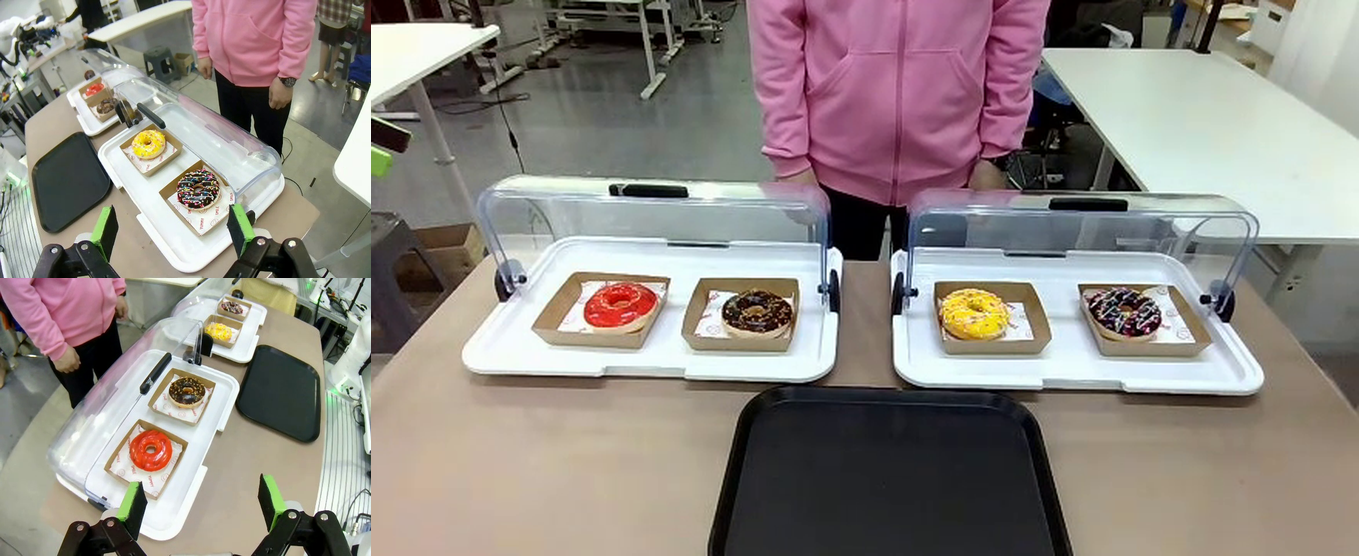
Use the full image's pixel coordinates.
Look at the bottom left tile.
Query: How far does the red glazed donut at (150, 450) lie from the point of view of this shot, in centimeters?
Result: About 45 cm.
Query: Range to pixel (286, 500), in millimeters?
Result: Roughly 429 mm from the viewpoint.
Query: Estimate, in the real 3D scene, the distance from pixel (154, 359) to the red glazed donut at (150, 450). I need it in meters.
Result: I get 0.19 m.
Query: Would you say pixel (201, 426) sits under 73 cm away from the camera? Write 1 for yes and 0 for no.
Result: 1
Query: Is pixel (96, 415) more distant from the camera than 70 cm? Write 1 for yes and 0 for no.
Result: 0
